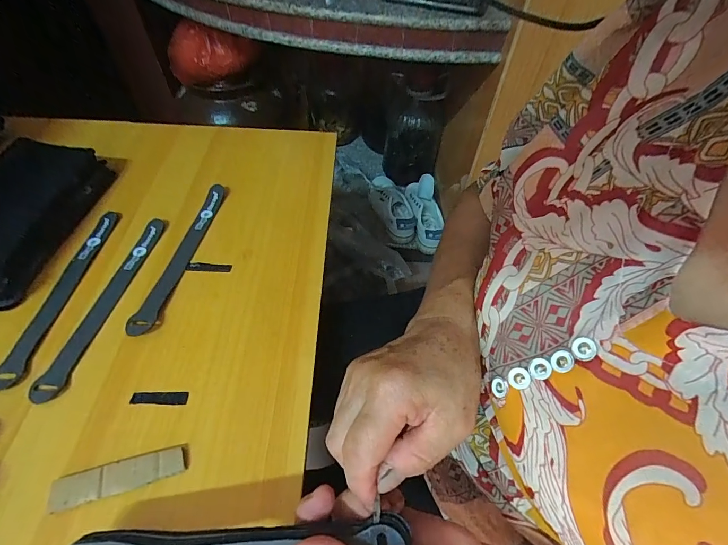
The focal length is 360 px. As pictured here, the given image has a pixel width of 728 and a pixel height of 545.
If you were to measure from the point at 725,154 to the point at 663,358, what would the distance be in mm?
90

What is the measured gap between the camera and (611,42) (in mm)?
215

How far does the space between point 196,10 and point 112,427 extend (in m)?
0.669

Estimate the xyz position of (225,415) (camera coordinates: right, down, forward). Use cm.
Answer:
(-11.1, 11.5, 29.2)

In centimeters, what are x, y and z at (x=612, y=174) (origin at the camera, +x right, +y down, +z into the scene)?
(13.2, -5.2, 19.3)

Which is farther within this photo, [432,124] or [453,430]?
[432,124]

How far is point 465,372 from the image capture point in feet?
0.678

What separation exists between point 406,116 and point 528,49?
461 millimetres

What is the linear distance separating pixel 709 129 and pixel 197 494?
36.2 centimetres

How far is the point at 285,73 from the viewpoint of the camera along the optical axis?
3.007 feet

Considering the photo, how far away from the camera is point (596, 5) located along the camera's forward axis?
21.01 inches

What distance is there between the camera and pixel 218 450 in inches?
10.88

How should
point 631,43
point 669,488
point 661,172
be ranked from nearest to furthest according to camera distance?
point 669,488
point 661,172
point 631,43

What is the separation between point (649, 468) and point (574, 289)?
8.8 centimetres

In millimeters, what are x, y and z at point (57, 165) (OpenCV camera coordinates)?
(-343, -120, 406)

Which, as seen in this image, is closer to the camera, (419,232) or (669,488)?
(669,488)

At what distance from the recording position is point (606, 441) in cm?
17.1

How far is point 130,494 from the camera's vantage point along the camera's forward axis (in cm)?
25.5

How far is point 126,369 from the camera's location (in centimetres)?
30.4

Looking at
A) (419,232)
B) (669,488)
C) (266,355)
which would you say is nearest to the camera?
(669,488)

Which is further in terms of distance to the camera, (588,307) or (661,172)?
(588,307)

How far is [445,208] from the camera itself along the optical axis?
1161mm

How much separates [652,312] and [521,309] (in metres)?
0.065
